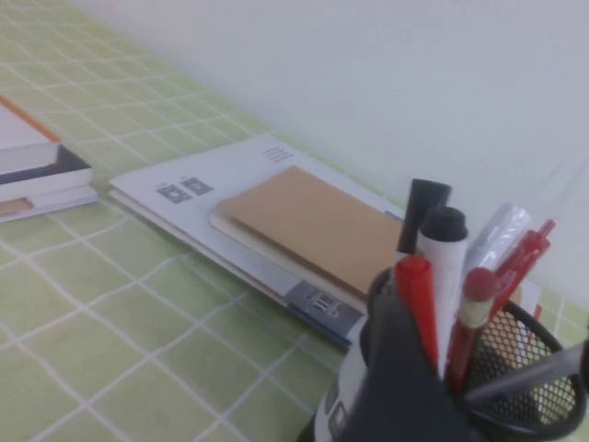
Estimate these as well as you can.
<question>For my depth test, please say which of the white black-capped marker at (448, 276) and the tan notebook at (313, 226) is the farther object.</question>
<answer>tan notebook</answer>
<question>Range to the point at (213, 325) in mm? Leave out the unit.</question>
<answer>320</answer>
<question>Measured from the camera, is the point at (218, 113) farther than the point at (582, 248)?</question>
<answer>yes</answer>
